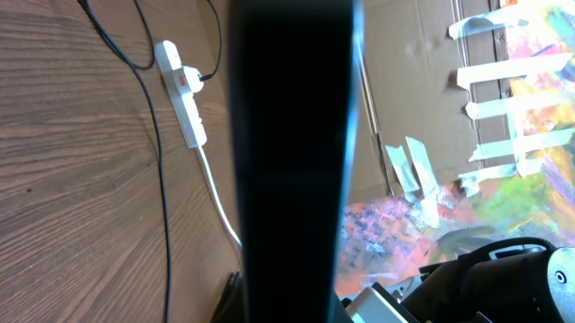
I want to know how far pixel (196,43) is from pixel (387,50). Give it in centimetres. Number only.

56.7

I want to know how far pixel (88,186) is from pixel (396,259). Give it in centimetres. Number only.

102.4

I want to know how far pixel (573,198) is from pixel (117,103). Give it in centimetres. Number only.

138.2

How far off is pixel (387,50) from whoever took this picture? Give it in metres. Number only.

0.938

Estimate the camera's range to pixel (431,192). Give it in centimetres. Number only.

104.1

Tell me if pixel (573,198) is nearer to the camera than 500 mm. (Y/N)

N.

